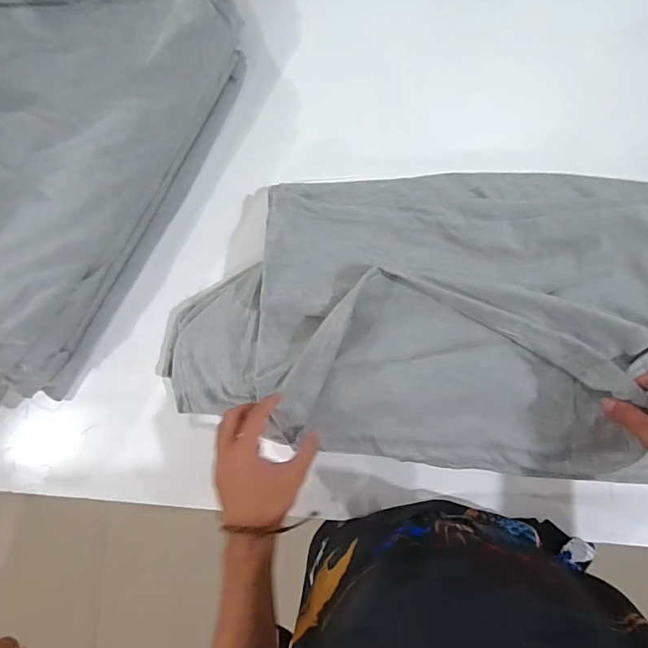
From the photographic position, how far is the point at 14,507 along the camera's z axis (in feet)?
4.911

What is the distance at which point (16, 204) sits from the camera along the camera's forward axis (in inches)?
22.09

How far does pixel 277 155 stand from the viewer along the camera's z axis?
0.652m

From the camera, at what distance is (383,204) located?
0.565 m

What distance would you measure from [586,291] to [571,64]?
0.320 metres

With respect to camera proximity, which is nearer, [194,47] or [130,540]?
[194,47]

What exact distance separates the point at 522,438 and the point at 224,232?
46.9 centimetres

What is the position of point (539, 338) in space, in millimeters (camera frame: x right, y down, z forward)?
(241, 18, 503)

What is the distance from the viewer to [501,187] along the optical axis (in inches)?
21.78

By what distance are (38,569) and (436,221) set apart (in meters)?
1.656

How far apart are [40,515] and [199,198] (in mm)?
1344

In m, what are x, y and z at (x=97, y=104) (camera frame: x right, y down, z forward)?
(-0.263, -0.257, 0.564)

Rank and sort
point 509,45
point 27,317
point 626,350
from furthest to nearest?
point 509,45 > point 27,317 > point 626,350

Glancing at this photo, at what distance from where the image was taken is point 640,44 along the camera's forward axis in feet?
1.918

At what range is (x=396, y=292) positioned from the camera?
52.6 cm

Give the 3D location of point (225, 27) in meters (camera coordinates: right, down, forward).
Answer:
(-0.118, -0.363, 0.587)

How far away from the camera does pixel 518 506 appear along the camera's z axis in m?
0.533

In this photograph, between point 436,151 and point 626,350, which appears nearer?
point 626,350

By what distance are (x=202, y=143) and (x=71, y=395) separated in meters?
0.379

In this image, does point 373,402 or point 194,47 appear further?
point 194,47

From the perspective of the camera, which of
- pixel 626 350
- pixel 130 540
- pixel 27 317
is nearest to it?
pixel 626 350

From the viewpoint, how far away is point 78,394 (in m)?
0.637

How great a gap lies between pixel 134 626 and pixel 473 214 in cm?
159.6
